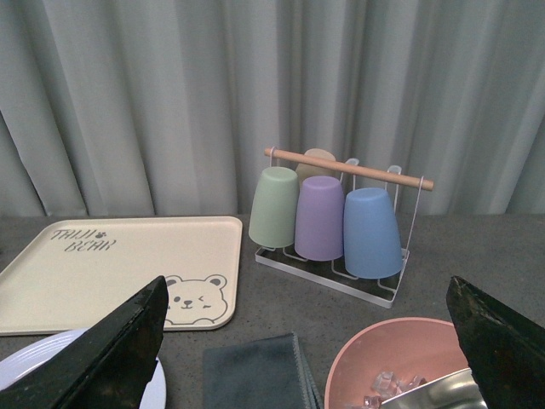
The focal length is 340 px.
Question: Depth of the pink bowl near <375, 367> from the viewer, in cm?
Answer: 34.7 cm.

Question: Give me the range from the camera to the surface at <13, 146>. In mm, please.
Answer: 638 mm.

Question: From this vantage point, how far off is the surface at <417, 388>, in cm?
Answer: 30.3 cm.

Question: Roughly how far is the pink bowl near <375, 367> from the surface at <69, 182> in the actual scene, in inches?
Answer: 25.6 in.

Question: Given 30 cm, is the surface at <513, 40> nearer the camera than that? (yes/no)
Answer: No.

